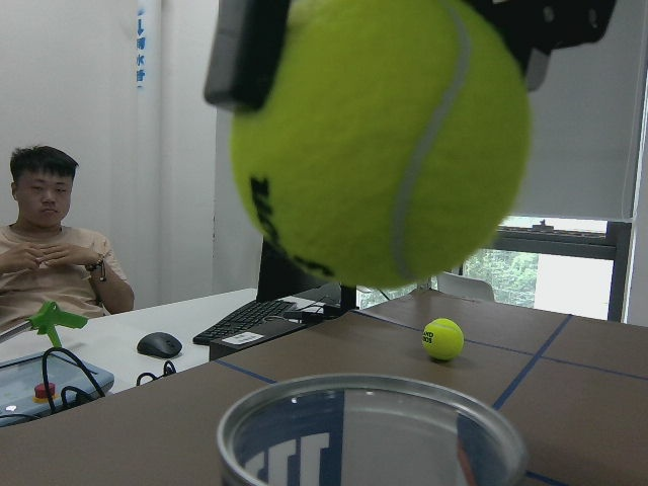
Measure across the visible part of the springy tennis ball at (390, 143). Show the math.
Real size ≈ 7.8 cm
Edges: (231, 143), (528, 143)
Apparent size = 528 - 231 = 297 px
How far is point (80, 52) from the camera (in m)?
2.351
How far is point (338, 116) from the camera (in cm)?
10.6
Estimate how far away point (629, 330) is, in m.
1.014
